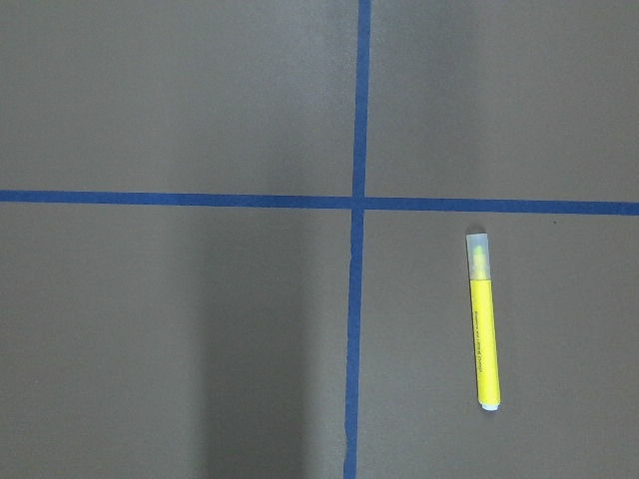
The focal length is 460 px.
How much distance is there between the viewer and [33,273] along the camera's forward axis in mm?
392

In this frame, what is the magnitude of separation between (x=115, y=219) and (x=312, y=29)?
228 millimetres

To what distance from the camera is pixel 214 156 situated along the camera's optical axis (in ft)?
1.26

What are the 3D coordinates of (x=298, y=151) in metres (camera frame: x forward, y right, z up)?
(0.377, -0.018, 0.071)

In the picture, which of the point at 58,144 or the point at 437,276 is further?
the point at 58,144

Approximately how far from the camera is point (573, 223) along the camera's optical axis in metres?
0.36

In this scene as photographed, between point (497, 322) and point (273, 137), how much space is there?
0.23 m

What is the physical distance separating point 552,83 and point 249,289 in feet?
0.96

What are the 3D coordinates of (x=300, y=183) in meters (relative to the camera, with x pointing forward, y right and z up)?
(0.376, -0.016, 0.045)

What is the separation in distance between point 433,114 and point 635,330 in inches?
9.01

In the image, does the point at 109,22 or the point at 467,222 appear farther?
the point at 109,22

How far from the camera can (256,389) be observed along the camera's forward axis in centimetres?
37.4

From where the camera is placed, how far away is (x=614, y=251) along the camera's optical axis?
1.167 ft

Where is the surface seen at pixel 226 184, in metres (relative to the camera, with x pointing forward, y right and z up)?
(0.381, -0.077, 0.044)

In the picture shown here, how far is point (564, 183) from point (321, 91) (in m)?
0.21

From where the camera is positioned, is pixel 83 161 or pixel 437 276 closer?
pixel 437 276

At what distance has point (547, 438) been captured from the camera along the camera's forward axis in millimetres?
355

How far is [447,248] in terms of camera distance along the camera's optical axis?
365 millimetres

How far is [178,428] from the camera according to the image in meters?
0.38

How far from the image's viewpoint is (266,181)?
379mm

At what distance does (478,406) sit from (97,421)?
0.31 metres
